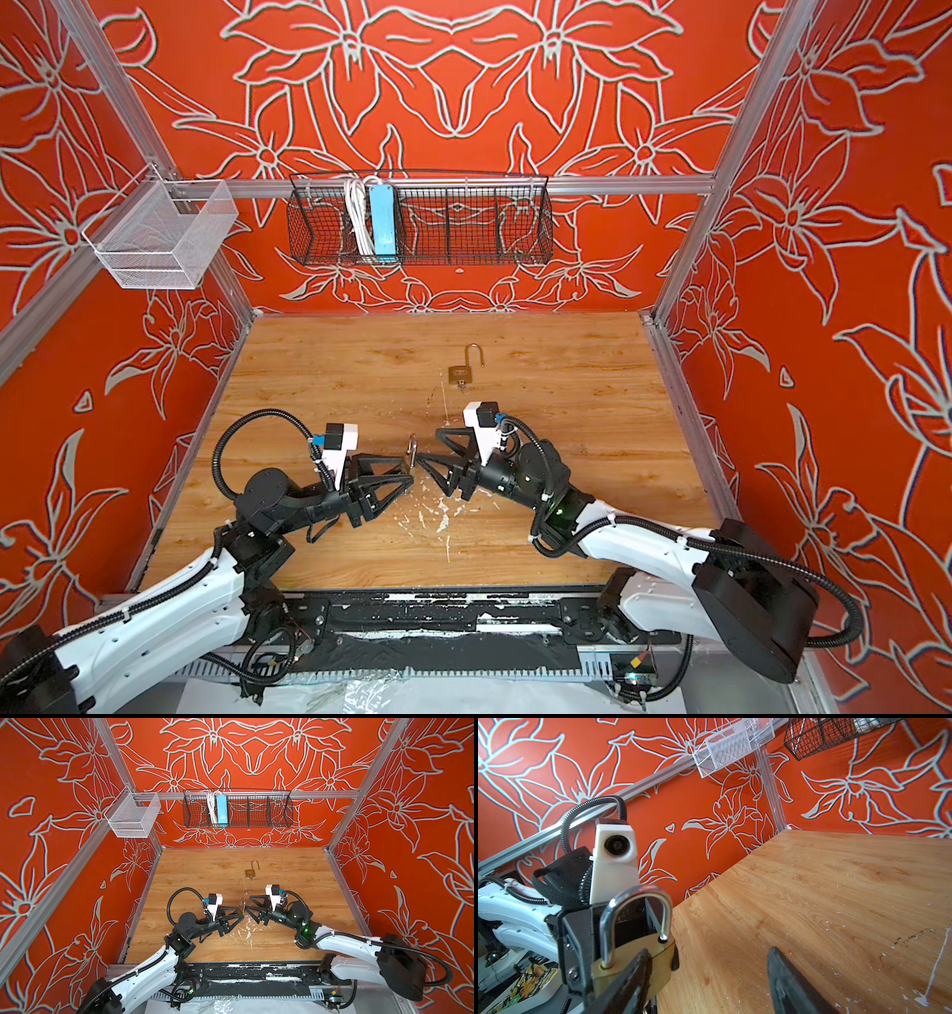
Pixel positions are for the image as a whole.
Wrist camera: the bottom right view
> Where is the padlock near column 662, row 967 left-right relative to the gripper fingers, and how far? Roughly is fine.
0.03 meters left
